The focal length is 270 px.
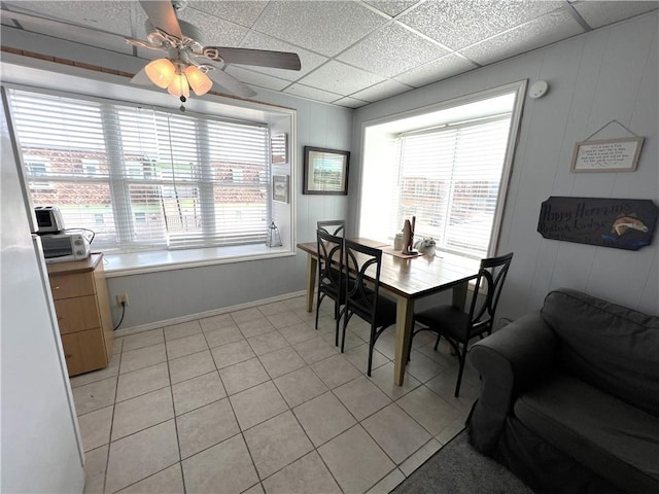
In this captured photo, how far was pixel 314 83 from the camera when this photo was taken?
8.41ft

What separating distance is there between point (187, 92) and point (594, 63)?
2.35 m

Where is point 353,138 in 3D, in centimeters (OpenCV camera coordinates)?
(31, -138, 344)

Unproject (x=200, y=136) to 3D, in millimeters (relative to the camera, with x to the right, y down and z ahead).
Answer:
(-1392, -1193, 2920)

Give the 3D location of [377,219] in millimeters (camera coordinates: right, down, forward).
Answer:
(635, -362, 3594)

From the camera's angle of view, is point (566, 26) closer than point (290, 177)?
Yes

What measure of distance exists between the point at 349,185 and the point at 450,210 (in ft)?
4.26

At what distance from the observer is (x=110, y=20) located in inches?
64.1

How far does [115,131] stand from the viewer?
2525 mm

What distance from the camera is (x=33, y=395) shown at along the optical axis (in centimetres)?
89

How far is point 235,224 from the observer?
3.33 meters

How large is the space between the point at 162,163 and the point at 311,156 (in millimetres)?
1565

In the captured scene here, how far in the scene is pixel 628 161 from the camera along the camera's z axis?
5.03 ft

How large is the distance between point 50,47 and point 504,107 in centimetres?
344

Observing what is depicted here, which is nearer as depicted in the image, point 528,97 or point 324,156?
point 528,97

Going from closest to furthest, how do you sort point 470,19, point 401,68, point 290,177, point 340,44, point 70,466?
point 70,466 < point 470,19 < point 340,44 < point 401,68 < point 290,177

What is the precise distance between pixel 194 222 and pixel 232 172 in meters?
0.73

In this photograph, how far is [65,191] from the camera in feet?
7.97

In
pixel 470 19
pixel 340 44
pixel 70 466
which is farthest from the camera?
pixel 340 44

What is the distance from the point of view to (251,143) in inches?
128

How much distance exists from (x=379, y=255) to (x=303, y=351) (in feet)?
3.75

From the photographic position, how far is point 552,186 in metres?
1.84

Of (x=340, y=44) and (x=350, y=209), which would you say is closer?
(x=340, y=44)
